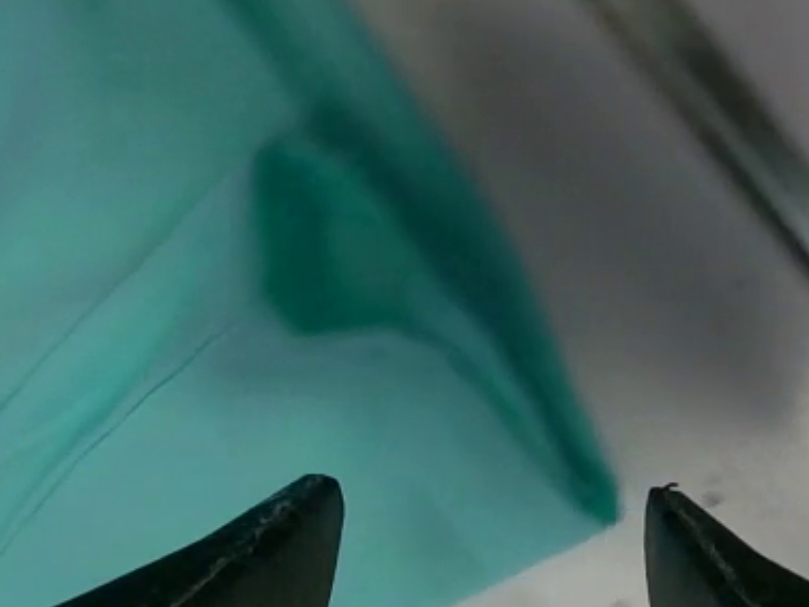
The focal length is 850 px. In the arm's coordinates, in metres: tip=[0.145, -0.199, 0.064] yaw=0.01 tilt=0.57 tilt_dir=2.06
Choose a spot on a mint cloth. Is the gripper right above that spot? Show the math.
Mint cloth: at (170, 264)
Going straight down, the gripper lands at: (559, 407)
Offset right in the image ~ -0.096 m
Offset up in the image ~ 0.029 m
Image right, in the arm's axes = (cos(yaw), sin(yaw)) = (cos(0.01), sin(0.01)) = (1.000, 0.010)
Image up, in the arm's axes = (-sin(yaw), cos(yaw)) = (-0.010, 1.000)
Move = offset right * image right + offset up * image up = -0.096 * (1.000, 0.010) + 0.029 * (-0.010, 1.000) = (-0.096, 0.028) m
New position = tip + move = (0.145, -0.199) + (-0.096, 0.028) = (0.049, -0.171) m
Distance to move = sqrt((-0.096)**2 + 0.028**2) = 0.100 m
Lined up (within 0.02 m)? 0.100 >= 0.02, so no
